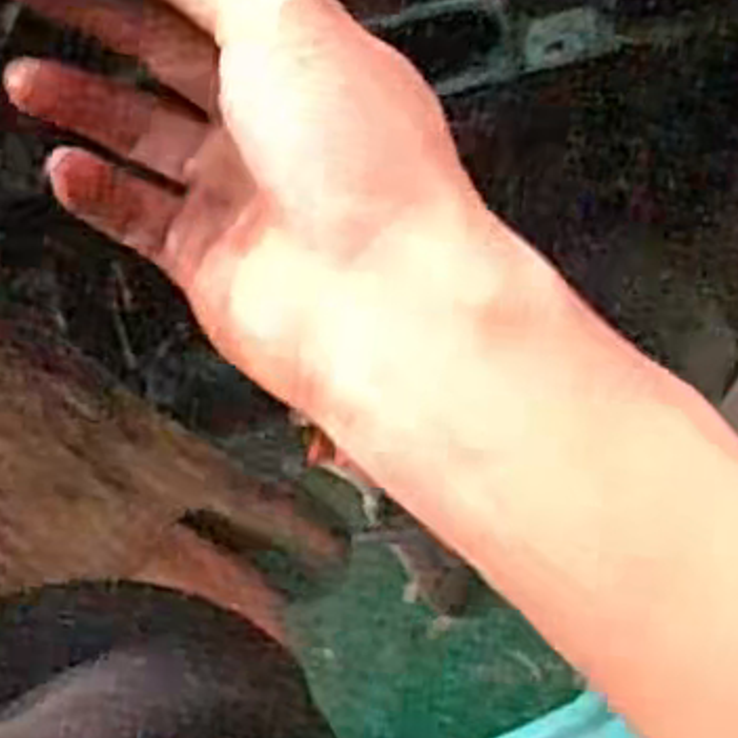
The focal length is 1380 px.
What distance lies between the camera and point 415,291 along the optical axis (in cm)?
27.7

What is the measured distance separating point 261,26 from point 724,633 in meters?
0.157

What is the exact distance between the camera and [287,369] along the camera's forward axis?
28.8 cm

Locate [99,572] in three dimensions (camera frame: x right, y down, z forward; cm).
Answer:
(-7.8, 6.0, 40.8)

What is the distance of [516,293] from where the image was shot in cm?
27.6

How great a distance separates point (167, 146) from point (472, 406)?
0.125 meters

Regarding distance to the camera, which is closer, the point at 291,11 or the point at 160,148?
the point at 291,11

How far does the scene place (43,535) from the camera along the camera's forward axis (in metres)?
0.399

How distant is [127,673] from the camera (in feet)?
1.183

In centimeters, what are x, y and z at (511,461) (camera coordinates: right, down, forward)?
(2.9, 1.8, 27.4)

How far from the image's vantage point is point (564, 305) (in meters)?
0.277

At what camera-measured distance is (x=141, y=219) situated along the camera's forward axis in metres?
0.341

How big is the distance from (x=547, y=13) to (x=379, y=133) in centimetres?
14.5

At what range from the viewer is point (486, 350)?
0.275 meters

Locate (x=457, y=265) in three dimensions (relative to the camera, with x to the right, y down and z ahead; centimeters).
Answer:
(1.8, -2.1, 27.6)

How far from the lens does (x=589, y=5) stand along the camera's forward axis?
40.9cm

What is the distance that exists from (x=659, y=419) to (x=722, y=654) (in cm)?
4.6

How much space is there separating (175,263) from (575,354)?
11.7 centimetres

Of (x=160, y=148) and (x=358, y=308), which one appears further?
(x=160, y=148)

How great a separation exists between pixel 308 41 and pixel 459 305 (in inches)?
2.59
